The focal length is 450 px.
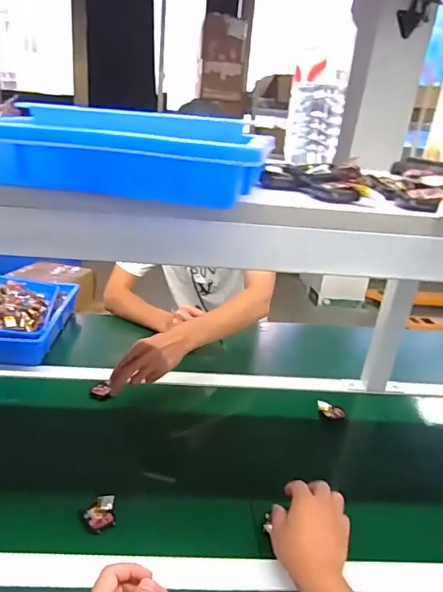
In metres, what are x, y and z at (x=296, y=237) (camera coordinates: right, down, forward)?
(0.063, -0.046, 0.398)

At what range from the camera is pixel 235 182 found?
333 mm

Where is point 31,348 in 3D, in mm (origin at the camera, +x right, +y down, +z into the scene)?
(-367, 105, 843)

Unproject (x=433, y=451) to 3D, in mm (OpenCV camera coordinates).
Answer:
(403, 302, 867)

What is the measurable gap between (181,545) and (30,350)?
19.12 inches

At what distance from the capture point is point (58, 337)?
97.3 cm

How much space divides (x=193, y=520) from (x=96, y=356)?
690 millimetres

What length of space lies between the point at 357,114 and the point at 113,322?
1.897m

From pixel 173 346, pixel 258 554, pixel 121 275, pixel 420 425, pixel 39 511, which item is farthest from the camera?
pixel 121 275

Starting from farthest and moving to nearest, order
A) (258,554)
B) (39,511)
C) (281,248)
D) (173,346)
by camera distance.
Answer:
(173,346) > (39,511) > (258,554) > (281,248)

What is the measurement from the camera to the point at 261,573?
0.475 metres

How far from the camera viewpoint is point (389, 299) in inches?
32.92

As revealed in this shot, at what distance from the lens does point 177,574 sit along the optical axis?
490mm

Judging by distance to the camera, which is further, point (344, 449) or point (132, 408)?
point (344, 449)

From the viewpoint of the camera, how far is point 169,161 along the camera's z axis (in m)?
0.330

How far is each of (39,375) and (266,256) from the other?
652 mm

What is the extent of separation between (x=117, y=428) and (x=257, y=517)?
34.5cm

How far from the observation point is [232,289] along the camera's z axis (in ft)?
3.774

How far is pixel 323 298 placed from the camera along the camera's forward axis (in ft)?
9.449

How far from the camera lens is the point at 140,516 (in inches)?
21.88

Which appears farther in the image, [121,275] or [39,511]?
[121,275]

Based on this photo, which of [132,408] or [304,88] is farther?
[132,408]

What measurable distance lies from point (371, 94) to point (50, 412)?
2.298 metres
